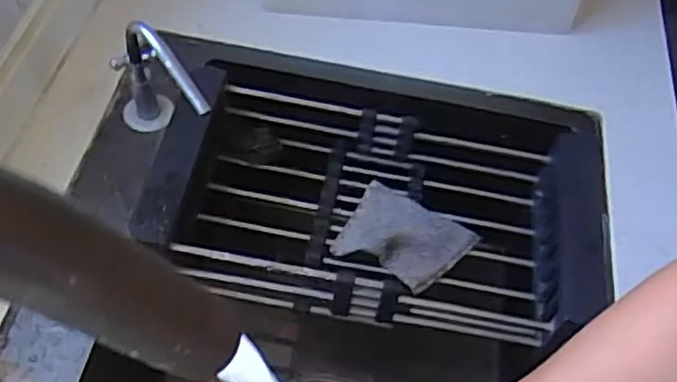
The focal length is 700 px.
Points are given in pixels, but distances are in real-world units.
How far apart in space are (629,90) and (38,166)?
1.861 feet

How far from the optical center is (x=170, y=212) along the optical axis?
56.9 cm

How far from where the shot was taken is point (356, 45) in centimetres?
69.0

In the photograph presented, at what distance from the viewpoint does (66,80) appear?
664 mm

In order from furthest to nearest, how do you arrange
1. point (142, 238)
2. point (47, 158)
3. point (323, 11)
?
point (323, 11) > point (47, 158) > point (142, 238)

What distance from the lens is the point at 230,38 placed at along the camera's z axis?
0.68m

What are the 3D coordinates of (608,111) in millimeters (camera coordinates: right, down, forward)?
(261, -77, 678)

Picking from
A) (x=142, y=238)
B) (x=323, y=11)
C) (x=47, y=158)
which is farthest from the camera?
(x=323, y=11)

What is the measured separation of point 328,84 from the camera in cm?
66.4

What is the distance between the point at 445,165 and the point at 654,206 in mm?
195

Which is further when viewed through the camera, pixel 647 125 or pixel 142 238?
pixel 647 125

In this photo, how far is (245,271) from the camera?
1.868ft

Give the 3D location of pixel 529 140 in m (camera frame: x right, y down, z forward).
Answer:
(0.183, -0.048, 0.670)

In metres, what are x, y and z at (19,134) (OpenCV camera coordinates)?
(-0.288, -0.051, 0.634)

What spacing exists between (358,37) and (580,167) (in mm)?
246

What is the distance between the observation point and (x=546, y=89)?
0.69 metres

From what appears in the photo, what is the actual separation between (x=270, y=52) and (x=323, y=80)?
60mm

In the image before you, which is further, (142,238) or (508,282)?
(508,282)

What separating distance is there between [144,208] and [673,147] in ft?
1.59

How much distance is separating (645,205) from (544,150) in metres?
0.10

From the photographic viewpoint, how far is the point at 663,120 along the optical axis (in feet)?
2.20

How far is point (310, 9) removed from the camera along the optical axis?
70.0 cm

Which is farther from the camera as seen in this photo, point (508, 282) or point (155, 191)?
point (508, 282)
